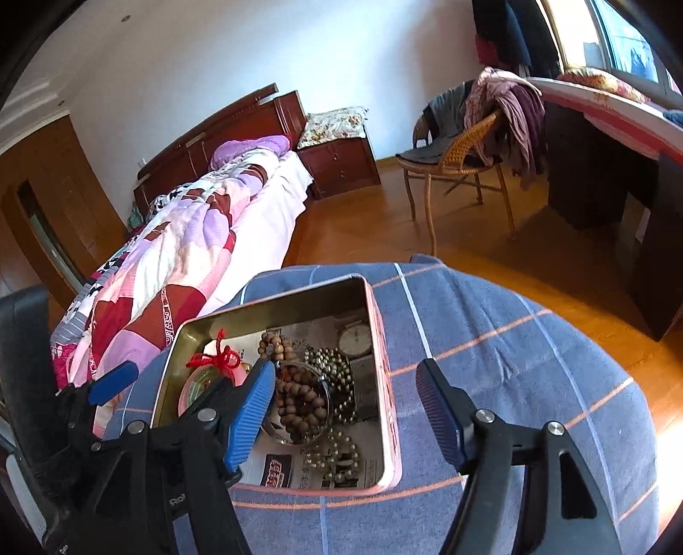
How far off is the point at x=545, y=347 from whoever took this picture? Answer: The point at x=545, y=347 has a depth from the camera of 14.5 centimeters.
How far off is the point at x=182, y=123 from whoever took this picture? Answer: The point at x=182, y=123 has a depth from the camera of 174.4 centimeters.
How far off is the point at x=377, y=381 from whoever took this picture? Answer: The point at x=377, y=381 has a depth from the camera of 13.7 centimeters.
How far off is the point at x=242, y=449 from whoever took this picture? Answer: The point at x=242, y=449 has a depth from the camera of 7.2 centimeters.
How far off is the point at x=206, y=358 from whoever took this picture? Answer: The point at x=206, y=358 has a depth from the camera of 19.6 centimeters.
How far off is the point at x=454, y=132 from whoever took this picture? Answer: The point at x=454, y=132 has a depth from the camera of 97.1 centimeters.
